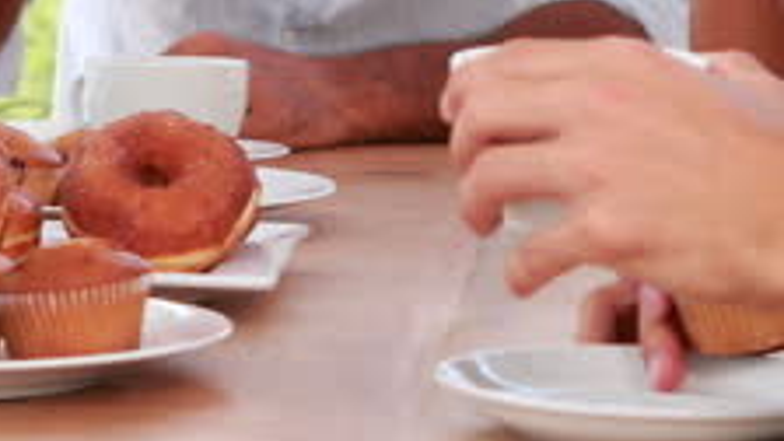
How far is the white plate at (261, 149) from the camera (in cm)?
198.4
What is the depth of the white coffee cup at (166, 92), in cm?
181.4
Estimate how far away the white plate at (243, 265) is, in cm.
151.1
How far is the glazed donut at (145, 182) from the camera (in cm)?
148.8
